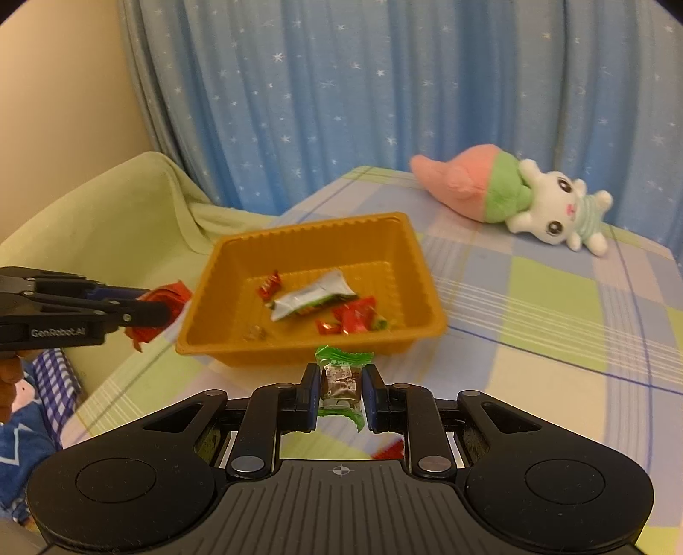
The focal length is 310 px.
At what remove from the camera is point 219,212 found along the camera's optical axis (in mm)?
1116

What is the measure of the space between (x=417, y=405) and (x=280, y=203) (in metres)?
1.154

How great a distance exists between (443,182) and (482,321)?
0.874 ft

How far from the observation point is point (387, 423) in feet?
0.304

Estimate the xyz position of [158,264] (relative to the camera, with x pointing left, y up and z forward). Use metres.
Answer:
(0.754, 0.125, 1.161)

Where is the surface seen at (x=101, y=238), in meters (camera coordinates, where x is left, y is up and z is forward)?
(0.884, 0.211, 0.922)

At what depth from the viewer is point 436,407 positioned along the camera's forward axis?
0.081 m

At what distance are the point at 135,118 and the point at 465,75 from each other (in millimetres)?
1362

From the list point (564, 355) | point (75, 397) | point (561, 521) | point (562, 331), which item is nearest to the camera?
point (561, 521)

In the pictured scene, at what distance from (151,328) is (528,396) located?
34.7cm

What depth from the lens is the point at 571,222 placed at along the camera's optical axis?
407 mm

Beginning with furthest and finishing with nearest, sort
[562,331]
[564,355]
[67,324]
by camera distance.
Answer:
[562,331], [564,355], [67,324]

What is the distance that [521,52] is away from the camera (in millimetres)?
403

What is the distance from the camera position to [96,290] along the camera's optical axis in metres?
0.205

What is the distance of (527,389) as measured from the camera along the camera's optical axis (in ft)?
0.922

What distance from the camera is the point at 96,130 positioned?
93.9 centimetres

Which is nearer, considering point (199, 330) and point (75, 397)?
point (199, 330)

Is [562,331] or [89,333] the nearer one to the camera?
[89,333]

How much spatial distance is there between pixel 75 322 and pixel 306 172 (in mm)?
907

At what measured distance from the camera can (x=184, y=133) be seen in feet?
3.475

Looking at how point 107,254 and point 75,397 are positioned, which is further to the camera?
point 107,254

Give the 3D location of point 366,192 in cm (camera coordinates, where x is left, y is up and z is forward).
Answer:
(-5.3, 21.6, 65.0)

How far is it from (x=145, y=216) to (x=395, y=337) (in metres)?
1.177
